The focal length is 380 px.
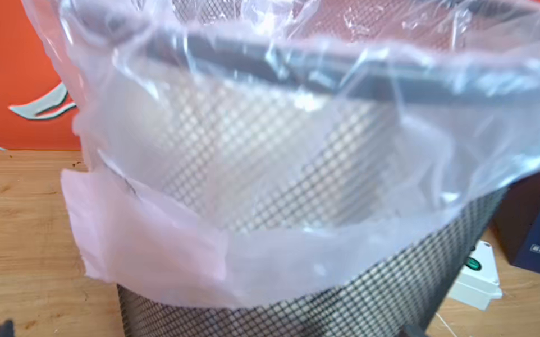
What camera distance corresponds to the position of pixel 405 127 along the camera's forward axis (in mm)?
99

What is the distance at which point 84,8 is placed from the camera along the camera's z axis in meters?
0.11

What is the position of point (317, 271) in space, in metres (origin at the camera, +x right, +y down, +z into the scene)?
(0.014, 0.030, 0.127)

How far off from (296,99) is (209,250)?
58mm

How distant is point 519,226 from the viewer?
479 millimetres

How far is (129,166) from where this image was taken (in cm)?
11.5

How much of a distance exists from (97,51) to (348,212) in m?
0.08

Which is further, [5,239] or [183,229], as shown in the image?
[5,239]

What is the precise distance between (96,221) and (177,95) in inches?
3.07

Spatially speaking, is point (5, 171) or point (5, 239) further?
point (5, 171)

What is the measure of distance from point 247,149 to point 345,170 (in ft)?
0.09

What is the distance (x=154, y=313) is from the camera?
0.591 feet

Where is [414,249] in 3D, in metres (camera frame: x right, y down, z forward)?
(0.049, 0.026, 0.147)

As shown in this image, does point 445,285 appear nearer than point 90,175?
No

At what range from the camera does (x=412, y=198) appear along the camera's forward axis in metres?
0.11

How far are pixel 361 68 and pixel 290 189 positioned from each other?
3.6 centimetres

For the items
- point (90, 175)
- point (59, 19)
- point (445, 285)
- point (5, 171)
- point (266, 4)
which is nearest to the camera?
point (59, 19)

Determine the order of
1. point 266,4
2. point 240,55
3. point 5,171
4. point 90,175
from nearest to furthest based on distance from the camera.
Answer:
point 240,55 < point 90,175 < point 266,4 < point 5,171

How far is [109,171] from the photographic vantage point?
4.75 inches

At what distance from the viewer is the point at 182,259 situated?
13.2cm

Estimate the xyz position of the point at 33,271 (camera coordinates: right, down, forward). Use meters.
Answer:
(-0.230, 0.094, 0.343)

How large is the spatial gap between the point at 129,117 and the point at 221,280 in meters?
0.06

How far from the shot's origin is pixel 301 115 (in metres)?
0.10
